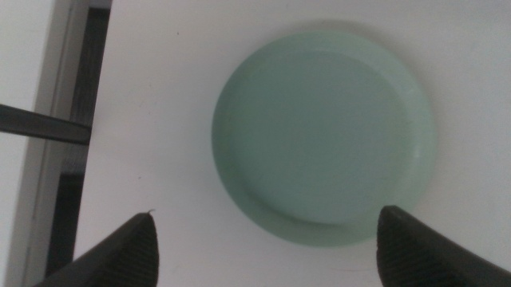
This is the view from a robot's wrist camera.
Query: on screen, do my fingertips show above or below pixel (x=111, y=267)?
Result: above
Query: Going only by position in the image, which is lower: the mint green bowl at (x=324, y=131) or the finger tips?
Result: the finger tips
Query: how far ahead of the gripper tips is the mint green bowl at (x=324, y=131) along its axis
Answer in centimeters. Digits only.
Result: 19.7
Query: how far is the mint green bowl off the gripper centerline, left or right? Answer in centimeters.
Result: 5.6 right
